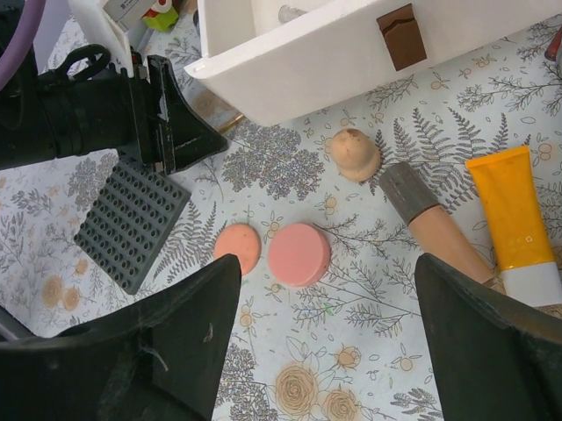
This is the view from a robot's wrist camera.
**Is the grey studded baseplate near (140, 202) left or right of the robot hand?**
left

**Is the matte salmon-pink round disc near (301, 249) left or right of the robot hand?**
left

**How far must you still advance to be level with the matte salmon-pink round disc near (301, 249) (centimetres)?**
11 cm

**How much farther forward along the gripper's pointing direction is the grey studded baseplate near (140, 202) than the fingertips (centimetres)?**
21 cm

